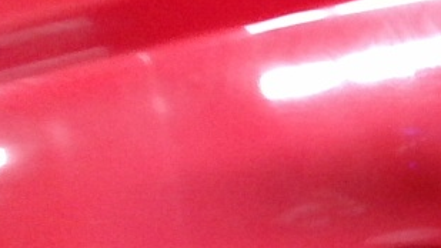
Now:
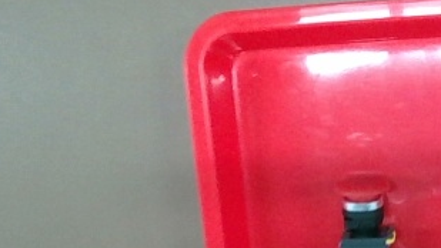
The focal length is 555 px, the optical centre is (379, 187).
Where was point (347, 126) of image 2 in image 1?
[20, 236]
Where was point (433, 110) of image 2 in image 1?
[162, 187]
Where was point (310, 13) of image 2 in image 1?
out of view
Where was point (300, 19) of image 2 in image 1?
out of view
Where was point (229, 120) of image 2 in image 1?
out of view
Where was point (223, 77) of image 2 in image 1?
out of view
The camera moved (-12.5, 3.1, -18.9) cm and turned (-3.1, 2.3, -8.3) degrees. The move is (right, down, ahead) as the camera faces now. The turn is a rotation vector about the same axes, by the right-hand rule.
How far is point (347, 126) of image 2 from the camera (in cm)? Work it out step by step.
Same point in image 1: (20, 236)
Lens distortion: too large to triangulate
Depth by eye ≈ 39.6 cm
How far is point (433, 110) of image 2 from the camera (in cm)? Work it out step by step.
Same point in image 1: (162, 187)
Lens distortion: small
With the camera's turn undone = (162, 187) rotated by (3.1, -2.3, 8.3) degrees = (140, 123)
Parallax in x = 140 - 433 = -293 px
Pixels from centre = 140 - 379 = -239 px
Depth = (focal length * move right - pixels from centre * move ahead) / parallax = (555 * (-12.5) - (-239) * (-18.9)) / (-293) = (-6937.5 - 4517.1) / (-293) = -11454.6 / (-293) = 39.1 cm
